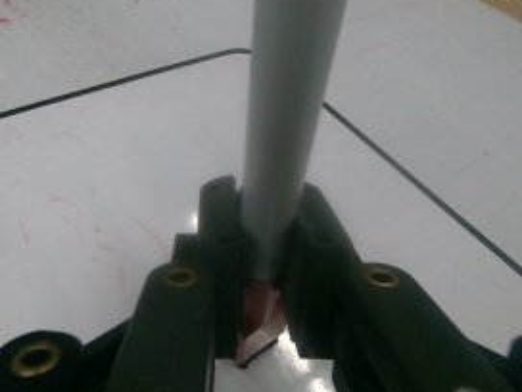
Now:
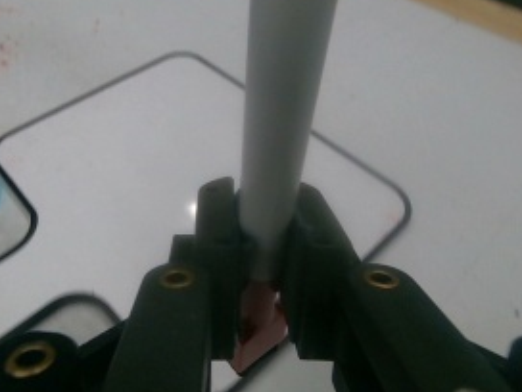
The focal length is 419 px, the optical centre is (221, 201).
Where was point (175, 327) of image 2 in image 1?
on the gripper
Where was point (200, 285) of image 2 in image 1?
on the gripper
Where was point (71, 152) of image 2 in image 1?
[68, 167]
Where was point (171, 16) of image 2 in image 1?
[237, 2]
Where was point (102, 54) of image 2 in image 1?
[139, 33]
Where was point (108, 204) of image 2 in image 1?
[108, 267]
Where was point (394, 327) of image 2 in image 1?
on the gripper
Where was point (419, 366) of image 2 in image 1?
on the gripper
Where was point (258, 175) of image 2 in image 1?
on the gripper
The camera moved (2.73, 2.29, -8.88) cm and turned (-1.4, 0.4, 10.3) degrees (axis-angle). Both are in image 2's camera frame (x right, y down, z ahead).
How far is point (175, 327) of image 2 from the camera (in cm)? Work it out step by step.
Same point in image 1: it moves with the camera, so can't triangulate
Estimated depth ≈ 6.0 cm
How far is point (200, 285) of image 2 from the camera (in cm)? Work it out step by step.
Same point in image 1: it moves with the camera, so can't triangulate
Estimated depth ≈ 7.0 cm
